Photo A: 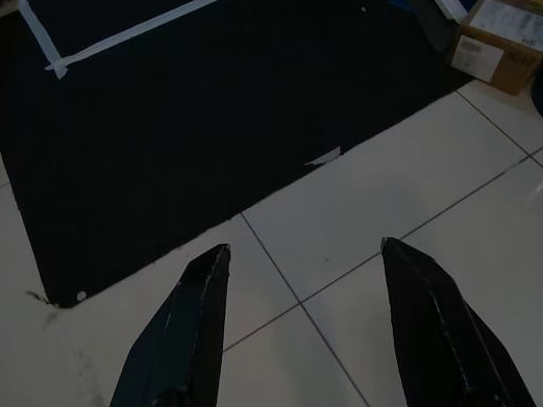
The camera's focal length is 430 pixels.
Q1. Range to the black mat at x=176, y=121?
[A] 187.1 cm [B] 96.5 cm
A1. B

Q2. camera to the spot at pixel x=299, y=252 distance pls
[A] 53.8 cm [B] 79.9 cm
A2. B

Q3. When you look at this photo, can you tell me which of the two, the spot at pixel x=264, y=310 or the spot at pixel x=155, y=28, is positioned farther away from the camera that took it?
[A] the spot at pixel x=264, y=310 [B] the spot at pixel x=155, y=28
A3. B

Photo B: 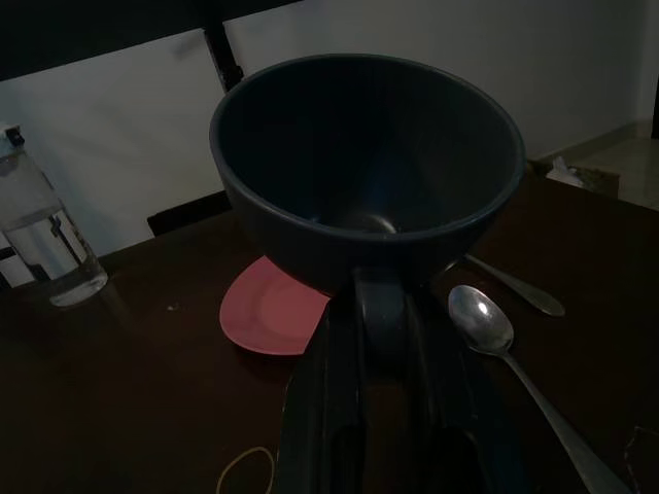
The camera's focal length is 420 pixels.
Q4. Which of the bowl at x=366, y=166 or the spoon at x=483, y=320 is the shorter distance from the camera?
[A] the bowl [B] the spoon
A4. A

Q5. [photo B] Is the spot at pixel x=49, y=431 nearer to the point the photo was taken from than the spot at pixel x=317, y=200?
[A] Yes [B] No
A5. B

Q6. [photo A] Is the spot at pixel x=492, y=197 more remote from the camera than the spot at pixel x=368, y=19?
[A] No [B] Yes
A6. A

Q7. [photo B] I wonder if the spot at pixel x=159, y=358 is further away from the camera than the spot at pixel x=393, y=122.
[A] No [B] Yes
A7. B

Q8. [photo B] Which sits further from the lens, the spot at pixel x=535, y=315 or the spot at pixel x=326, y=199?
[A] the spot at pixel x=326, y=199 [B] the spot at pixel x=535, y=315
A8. B

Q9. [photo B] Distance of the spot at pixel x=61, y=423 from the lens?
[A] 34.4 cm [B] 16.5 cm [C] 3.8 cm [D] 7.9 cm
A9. A

